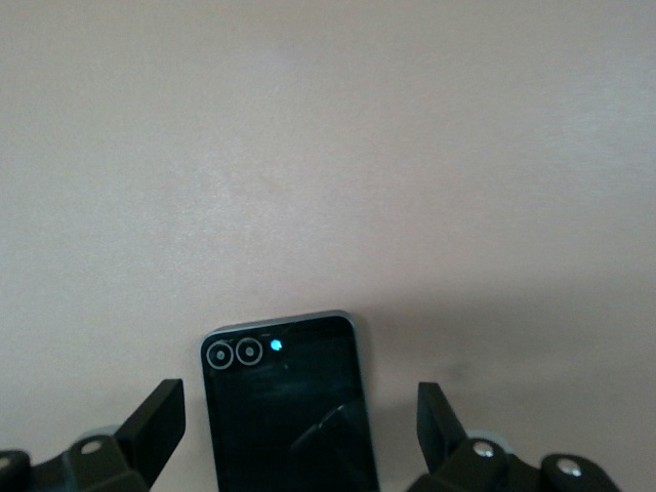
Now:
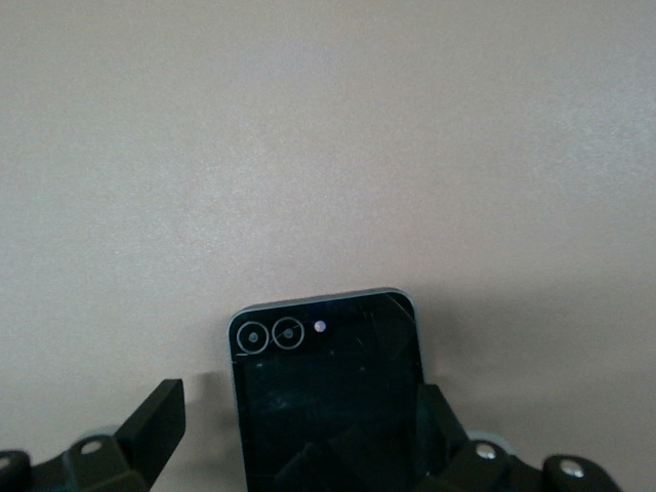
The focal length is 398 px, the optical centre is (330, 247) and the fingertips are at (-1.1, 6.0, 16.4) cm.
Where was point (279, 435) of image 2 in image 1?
[244, 436]
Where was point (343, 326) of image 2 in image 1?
[295, 344]
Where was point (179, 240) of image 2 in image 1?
[164, 259]
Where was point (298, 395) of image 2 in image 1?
[260, 401]
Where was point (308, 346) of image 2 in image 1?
[266, 361]
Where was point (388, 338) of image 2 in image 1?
[335, 352]
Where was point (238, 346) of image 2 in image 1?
[208, 363]
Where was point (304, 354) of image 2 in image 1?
[263, 368]
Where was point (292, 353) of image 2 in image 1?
[253, 367]
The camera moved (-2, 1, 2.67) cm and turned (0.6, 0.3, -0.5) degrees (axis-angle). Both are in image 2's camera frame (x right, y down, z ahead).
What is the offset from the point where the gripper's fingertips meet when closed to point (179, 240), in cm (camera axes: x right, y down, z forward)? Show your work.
Match in image 1: (164, 259)
Lens distortion: small
Without the rotation = (164, 259) rotated by (-0.6, -0.3, 0.5) degrees = (161, 262)
Shift in y = 262 - 240 = 22 px
Pixels from centre = 262 - 247 = 15 px
Depth = (focal length * move down - pixels from centre * move ahead) / shift = (398 * 1 - 15 * 2.67) / 22 = (398 - 40.05) / 22 = 357.95 / 22 = 16.3 cm
Right of the camera = (x - centre x) * depth / focal length = (179 - 330) * 16.3 / 398 = -6.2 cm
Down from the camera = (y - centre y) * depth / focal length = (240 - 247) * 16.3 / 398 = -0.3 cm
Offset = (right, down, depth) - fingertips = (-6.2, -0.3, 16.3) - (-1.1, 6.0, 16.4) = (-5.1, -6.3, -0.1) cm
Would the fingertips close on that exact spot? no
